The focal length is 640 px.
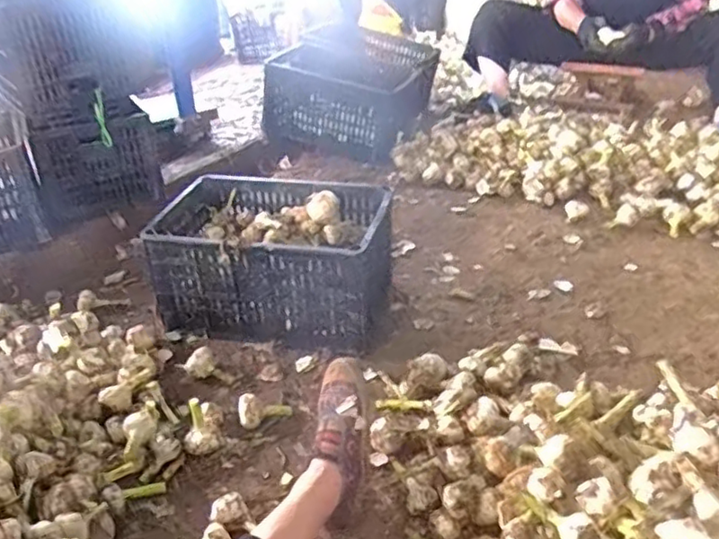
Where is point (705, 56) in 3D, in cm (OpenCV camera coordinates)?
(127.1, -78.0, 255.2)

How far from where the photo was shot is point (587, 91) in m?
2.73

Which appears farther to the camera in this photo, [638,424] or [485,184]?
[485,184]

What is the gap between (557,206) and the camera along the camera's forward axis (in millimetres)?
1779

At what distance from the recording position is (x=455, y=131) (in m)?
2.17

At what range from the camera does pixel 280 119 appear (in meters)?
2.21

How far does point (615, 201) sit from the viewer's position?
5.861 feet

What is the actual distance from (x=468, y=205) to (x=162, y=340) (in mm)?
954

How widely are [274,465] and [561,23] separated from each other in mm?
2243

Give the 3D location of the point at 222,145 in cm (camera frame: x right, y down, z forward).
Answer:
(-47.6, -42.5, 222.8)

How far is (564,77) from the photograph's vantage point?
277.3cm

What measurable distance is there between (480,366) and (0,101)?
1243 mm

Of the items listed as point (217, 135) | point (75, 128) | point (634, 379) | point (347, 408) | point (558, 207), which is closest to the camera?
point (347, 408)

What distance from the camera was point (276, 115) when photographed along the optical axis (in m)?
2.24

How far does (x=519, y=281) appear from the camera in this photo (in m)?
1.50

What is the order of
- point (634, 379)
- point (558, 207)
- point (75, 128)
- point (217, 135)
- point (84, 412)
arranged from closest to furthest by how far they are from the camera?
1. point (84, 412)
2. point (634, 379)
3. point (75, 128)
4. point (558, 207)
5. point (217, 135)

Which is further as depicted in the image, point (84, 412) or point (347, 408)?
point (84, 412)

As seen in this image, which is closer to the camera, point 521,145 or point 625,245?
point 625,245

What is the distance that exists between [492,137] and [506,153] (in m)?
0.11

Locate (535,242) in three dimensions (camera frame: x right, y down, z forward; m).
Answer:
(0.430, -0.062, 1.634)

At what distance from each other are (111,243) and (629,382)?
3.991 ft

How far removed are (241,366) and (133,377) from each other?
223mm

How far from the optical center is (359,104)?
2.14 m
